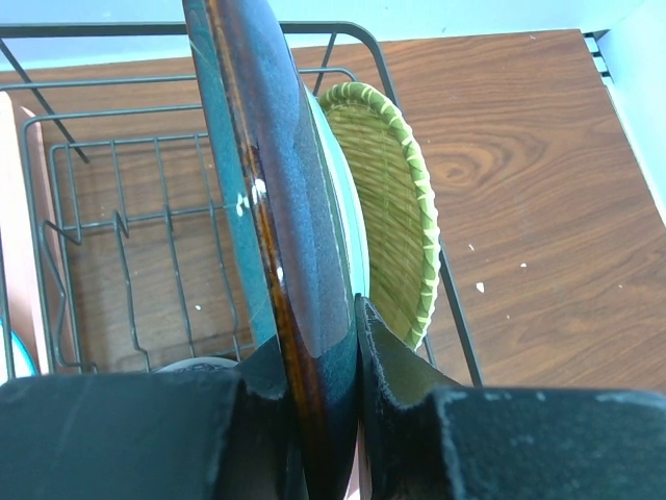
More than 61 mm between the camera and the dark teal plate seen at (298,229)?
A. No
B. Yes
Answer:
B. Yes
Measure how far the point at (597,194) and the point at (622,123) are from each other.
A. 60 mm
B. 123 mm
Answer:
B. 123 mm
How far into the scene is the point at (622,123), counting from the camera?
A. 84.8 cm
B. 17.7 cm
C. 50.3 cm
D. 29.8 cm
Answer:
C. 50.3 cm
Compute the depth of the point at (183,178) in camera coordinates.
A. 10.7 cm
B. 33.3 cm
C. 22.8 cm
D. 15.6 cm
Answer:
B. 33.3 cm
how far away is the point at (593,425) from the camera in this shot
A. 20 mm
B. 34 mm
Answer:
B. 34 mm
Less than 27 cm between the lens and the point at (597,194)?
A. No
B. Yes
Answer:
A. No
